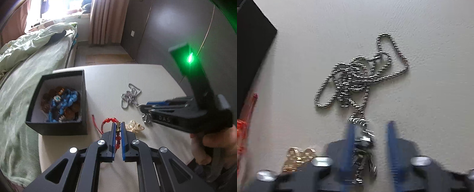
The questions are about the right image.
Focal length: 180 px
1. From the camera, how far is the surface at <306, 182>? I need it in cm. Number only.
7
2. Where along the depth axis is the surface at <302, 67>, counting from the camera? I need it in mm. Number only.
163
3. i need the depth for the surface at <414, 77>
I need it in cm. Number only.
14
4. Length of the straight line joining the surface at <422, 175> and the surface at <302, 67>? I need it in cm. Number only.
13
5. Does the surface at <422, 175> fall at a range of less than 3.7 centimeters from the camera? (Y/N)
N
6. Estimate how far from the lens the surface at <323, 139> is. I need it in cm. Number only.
14
